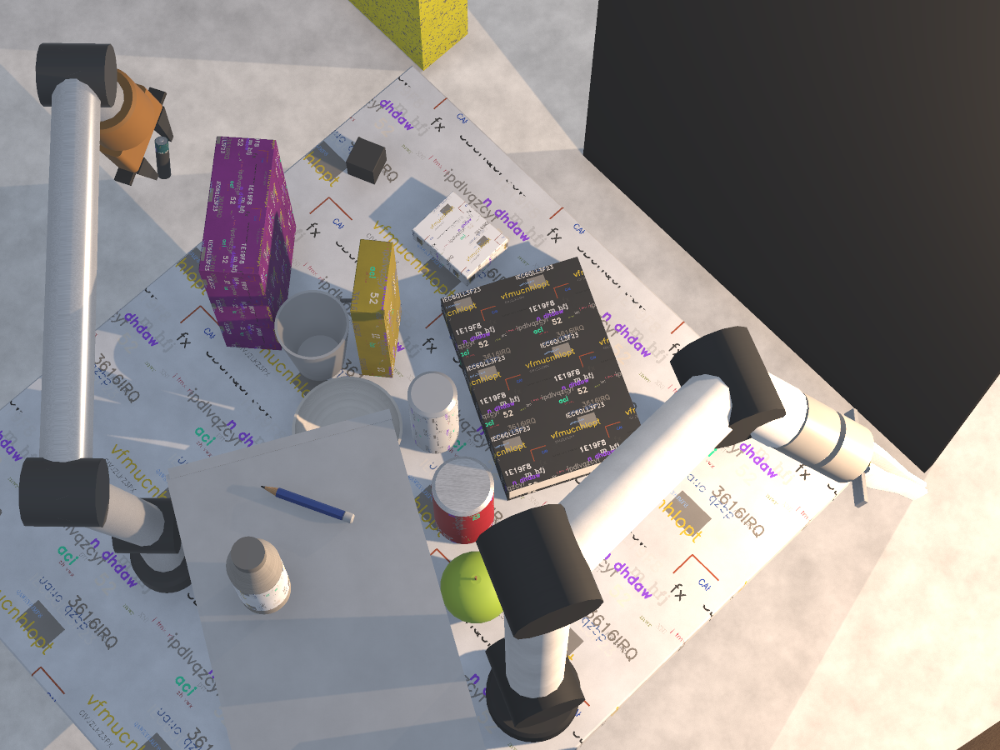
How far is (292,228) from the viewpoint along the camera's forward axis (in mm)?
2214

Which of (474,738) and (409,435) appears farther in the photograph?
(409,435)

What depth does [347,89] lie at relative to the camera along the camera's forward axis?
3138 mm

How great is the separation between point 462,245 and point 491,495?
340mm

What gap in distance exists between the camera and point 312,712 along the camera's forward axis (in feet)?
5.799

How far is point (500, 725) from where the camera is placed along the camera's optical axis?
2.020 metres

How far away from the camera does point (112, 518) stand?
170.5cm

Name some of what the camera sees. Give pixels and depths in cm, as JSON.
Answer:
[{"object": "box", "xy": [247, 241], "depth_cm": 199.0}, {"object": "pencil", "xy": [311, 504], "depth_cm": 182.5}]

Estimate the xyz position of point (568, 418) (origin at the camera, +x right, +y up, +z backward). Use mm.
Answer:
(76, -48, -2127)

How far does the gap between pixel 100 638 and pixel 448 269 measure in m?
0.571

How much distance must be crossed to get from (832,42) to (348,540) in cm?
86.5

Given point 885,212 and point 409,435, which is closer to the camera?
point 409,435

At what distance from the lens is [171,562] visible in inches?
80.39

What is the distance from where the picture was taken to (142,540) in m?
1.892

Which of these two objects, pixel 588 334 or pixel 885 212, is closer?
pixel 588 334

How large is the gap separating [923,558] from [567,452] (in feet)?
3.168

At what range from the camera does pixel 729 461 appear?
214.8cm

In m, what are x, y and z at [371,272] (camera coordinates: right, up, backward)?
(-0.135, 0.108, -2.007)
